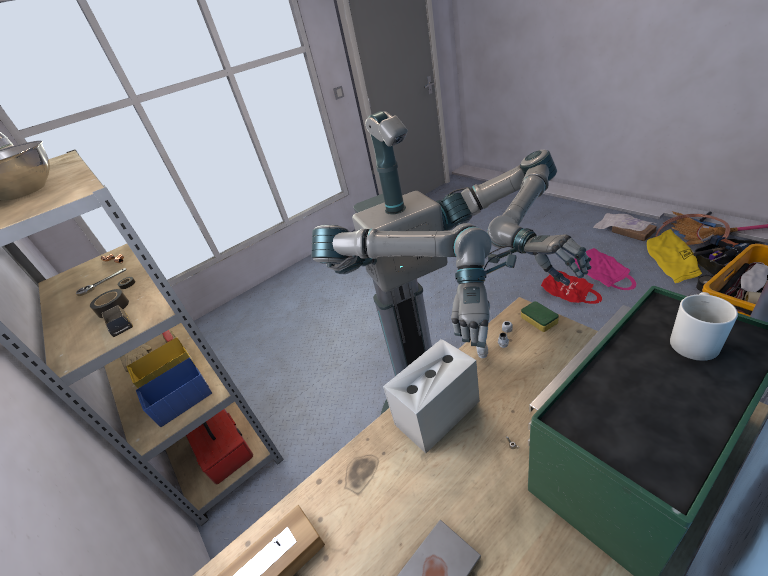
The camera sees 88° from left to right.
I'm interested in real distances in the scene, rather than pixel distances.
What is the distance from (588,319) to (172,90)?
2972 mm

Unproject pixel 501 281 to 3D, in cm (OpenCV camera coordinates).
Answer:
(83.5, -4.6, 281.8)

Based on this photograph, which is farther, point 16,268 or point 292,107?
point 292,107

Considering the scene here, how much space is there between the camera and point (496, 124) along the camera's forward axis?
12.975 ft

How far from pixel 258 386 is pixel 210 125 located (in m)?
1.844

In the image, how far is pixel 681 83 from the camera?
268.1 cm

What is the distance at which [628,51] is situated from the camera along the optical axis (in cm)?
281.4

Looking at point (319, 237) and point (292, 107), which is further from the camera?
point (292, 107)

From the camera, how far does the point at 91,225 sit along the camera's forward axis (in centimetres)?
256.9

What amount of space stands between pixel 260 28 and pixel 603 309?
2.962 meters

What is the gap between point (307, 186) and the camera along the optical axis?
345.2 centimetres

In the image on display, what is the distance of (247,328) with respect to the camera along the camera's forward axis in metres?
2.965

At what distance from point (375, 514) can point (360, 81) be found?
3.204 metres

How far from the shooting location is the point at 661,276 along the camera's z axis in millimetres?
2545

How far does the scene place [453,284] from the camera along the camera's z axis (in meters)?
2.898

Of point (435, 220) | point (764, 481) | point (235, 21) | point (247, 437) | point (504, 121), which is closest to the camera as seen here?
point (764, 481)

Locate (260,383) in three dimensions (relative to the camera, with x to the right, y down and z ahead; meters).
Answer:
(-0.776, 0.600, 2.492)

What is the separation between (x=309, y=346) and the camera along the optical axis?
8.774 feet

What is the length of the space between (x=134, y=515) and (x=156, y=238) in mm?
2076

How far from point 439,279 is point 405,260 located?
1.710 metres

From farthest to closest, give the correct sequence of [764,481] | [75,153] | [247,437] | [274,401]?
1. [274,401]
2. [247,437]
3. [75,153]
4. [764,481]

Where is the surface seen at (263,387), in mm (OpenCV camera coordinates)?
(-747, 617, 2460)

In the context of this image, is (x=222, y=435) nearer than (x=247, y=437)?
Yes
